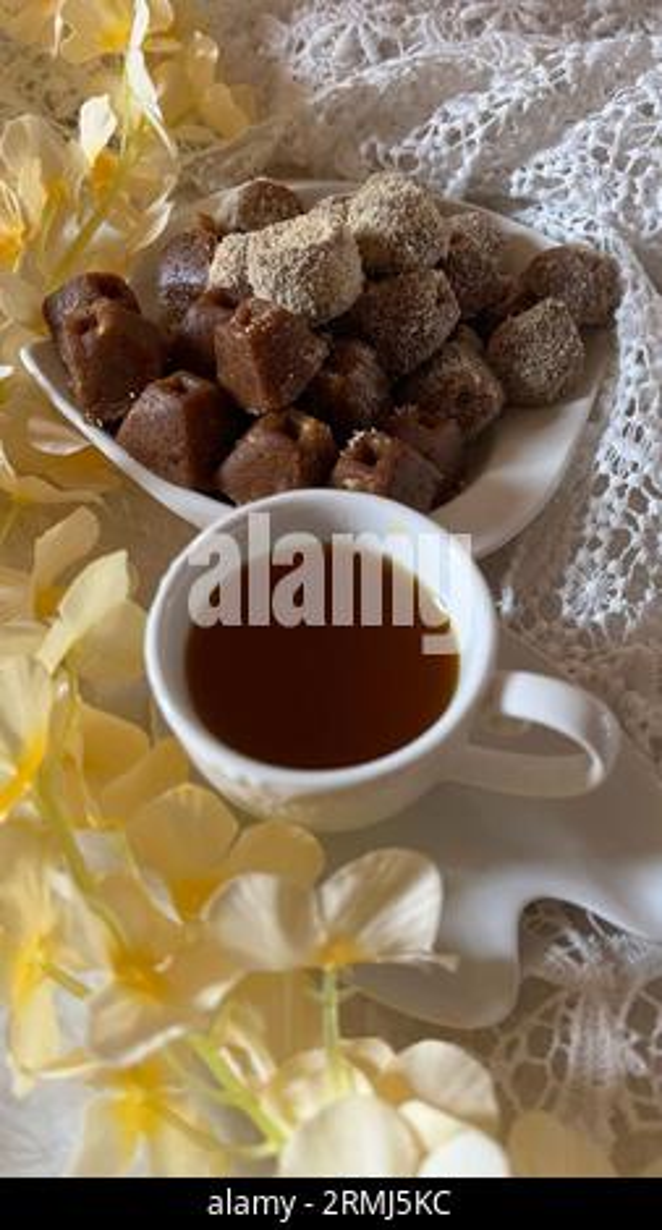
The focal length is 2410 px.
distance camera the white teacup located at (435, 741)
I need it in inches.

22.2 in

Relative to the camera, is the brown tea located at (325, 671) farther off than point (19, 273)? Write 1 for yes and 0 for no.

0

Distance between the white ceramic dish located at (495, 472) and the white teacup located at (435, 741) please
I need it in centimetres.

11.6 cm

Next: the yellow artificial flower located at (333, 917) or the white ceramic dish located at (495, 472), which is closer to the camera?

the yellow artificial flower

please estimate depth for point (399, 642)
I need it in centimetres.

59.8 cm

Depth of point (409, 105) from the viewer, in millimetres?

723 mm

